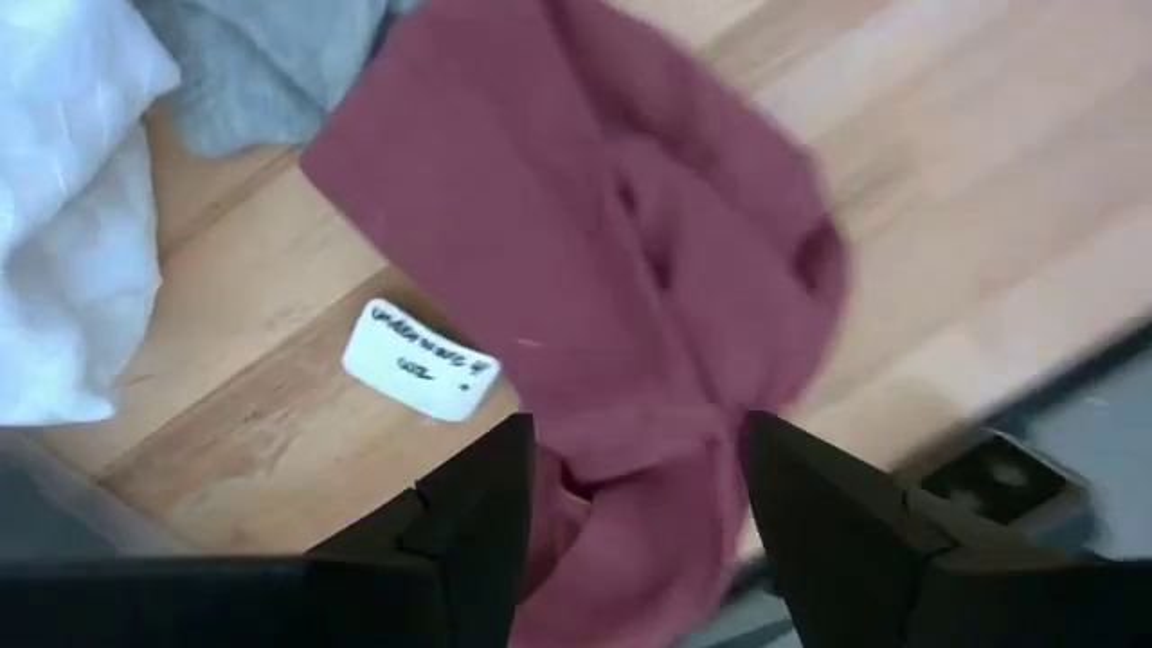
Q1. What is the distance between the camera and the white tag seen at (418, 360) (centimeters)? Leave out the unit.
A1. 20.3

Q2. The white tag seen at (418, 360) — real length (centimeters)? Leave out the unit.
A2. 5.1

